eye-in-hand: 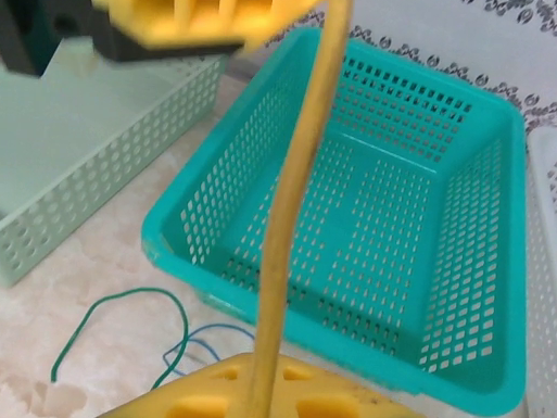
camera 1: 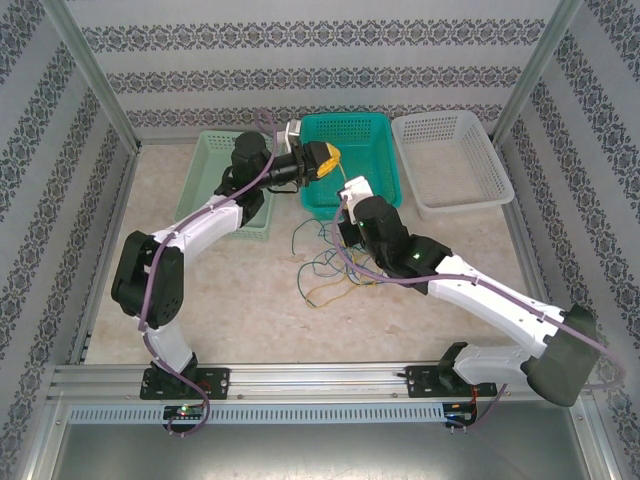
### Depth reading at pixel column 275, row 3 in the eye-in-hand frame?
around 4.2 inches

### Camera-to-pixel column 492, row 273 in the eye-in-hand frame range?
around 13.3 inches

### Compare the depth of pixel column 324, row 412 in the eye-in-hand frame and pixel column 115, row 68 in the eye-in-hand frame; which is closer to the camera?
pixel column 324, row 412 in the eye-in-hand frame

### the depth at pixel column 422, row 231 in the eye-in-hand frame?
around 18.2 inches

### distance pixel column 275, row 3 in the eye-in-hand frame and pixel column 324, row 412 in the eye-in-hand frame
around 3.6 inches

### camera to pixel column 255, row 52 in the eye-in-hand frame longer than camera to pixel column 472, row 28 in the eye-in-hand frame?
yep

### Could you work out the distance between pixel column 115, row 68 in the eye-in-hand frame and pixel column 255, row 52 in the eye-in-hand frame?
around 7.2 inches

